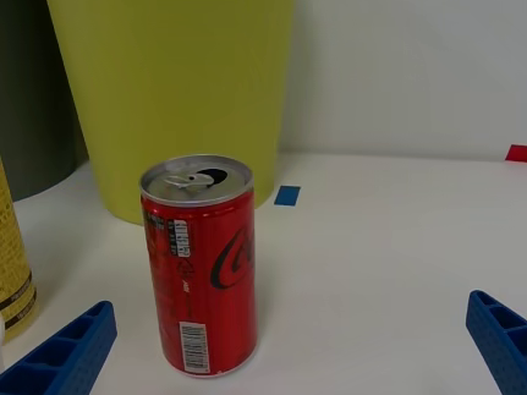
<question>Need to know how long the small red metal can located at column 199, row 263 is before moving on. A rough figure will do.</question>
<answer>11cm</answer>
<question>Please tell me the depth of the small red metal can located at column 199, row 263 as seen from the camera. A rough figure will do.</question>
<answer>21cm</answer>
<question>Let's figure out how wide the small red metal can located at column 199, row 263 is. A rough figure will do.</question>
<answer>5cm</answer>
